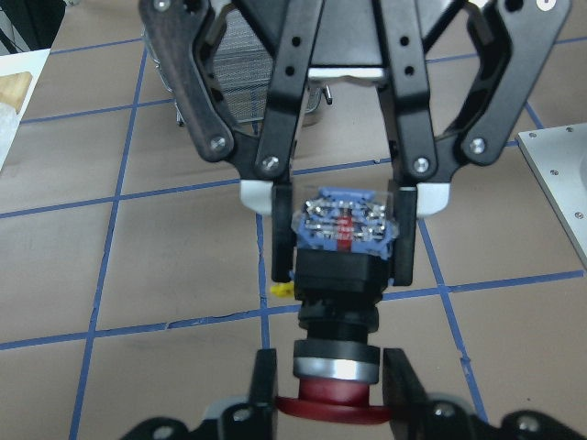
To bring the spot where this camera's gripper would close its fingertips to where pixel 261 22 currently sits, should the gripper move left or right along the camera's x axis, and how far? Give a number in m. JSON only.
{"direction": "left", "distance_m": 0.024}

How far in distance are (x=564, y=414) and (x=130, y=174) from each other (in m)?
0.707

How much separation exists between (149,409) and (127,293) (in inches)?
6.59

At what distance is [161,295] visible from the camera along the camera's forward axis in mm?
599

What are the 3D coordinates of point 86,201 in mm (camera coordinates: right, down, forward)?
(-351, -34, 713)

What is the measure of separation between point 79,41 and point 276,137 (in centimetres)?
106.2

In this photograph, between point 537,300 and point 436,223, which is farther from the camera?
point 436,223

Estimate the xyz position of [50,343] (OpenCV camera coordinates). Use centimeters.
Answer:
(-33.2, 16.5, 57.5)

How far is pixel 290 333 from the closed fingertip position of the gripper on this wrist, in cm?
39.9

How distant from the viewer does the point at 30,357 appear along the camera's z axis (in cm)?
56.6

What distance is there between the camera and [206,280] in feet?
1.985

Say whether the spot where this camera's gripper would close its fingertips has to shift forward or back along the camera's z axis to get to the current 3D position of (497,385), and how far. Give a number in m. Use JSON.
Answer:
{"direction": "forward", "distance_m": 0.328}

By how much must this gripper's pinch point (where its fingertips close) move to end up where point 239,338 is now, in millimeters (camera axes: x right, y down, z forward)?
(-85, 94, 391)

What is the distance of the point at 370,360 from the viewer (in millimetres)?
138

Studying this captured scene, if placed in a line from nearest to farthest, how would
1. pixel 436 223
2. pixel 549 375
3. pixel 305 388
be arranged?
1. pixel 305 388
2. pixel 549 375
3. pixel 436 223

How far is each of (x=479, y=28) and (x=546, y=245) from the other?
53.0cm

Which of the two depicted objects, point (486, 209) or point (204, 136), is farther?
point (486, 209)

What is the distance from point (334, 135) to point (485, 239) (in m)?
0.303

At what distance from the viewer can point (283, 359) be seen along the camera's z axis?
0.531 m

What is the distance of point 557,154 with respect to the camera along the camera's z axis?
25.99 inches

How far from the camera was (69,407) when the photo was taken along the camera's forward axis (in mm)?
524

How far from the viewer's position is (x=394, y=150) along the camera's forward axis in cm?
15.1

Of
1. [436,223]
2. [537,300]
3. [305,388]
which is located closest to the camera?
[305,388]

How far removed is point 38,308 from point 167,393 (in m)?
0.244

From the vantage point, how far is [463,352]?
0.514 m

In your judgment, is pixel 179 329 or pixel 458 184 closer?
pixel 179 329

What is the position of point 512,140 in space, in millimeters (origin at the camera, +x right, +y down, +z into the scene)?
(353, -132, 694)
